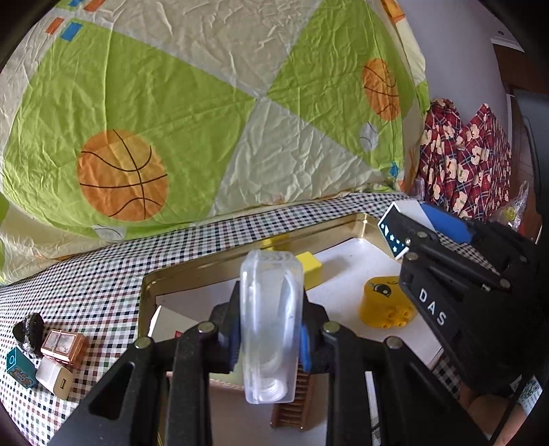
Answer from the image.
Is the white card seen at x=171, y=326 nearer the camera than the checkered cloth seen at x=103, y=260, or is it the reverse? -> white card
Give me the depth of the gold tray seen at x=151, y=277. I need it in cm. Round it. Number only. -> 18
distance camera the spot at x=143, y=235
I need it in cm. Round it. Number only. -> 34
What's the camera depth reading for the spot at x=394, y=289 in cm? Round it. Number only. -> 16
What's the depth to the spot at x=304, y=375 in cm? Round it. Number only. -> 12
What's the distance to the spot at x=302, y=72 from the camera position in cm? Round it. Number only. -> 29
